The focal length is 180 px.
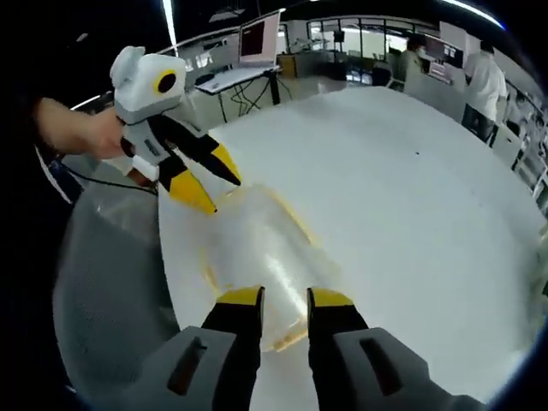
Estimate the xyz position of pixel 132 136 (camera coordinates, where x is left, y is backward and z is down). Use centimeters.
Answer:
(14.4, -12.1, -7.0)

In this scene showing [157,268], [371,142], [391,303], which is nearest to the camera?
[391,303]

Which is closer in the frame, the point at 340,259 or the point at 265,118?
the point at 340,259

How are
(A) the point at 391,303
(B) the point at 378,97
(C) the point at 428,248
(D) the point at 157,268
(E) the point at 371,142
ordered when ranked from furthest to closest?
(B) the point at 378,97, (E) the point at 371,142, (D) the point at 157,268, (C) the point at 428,248, (A) the point at 391,303

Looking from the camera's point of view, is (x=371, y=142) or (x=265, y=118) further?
(x=265, y=118)

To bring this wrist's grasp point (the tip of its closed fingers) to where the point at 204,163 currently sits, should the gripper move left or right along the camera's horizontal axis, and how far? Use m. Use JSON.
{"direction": "left", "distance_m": 0.099}

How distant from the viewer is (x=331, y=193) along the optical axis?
301mm

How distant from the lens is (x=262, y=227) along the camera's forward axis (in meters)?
0.276

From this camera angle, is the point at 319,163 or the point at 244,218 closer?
the point at 244,218

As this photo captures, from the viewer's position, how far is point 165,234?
0.958ft

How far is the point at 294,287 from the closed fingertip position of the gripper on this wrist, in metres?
0.096

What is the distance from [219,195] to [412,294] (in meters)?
0.360

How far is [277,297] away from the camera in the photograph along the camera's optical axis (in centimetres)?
20.7

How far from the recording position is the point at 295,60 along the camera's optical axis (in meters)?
3.480

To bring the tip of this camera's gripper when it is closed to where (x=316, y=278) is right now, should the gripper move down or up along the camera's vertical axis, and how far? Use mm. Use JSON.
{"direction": "down", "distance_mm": 34}

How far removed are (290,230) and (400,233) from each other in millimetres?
172

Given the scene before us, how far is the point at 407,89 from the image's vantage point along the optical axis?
0.816 metres

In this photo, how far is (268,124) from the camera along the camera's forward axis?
502mm

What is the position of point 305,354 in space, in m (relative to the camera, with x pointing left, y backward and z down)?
(-0.028, -0.157, 0.167)

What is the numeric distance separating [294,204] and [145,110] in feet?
0.819

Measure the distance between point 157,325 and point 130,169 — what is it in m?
0.608

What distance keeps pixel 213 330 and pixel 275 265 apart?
0.579ft

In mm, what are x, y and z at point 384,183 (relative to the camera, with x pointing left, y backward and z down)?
(-195, -299, -47)

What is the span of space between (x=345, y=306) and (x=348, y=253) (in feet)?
0.531

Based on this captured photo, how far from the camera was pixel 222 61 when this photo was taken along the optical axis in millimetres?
3363

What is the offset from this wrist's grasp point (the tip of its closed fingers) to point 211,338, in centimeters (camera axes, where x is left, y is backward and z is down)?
(3.9, 7.4, -0.4)

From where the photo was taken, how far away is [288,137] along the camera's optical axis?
43.7 cm
